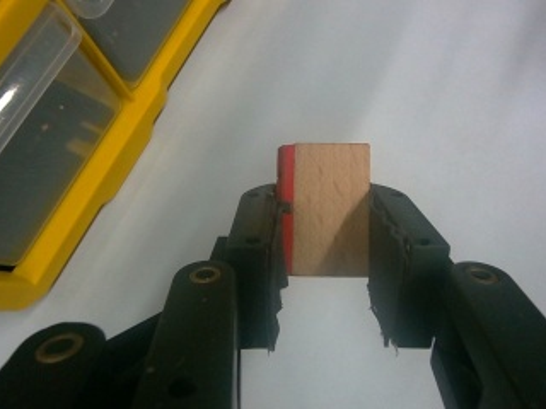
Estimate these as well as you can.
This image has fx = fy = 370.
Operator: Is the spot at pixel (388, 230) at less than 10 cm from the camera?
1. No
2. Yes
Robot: 2. Yes
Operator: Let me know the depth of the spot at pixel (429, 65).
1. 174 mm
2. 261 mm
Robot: 2. 261 mm
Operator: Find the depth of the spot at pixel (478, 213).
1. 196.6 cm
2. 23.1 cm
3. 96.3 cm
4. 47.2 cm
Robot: 2. 23.1 cm
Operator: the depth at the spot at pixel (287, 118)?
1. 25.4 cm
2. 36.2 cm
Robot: 1. 25.4 cm
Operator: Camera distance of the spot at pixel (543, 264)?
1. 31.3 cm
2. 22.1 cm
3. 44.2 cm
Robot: 2. 22.1 cm
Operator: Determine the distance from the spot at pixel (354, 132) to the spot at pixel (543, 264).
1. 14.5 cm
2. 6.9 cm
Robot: 1. 14.5 cm
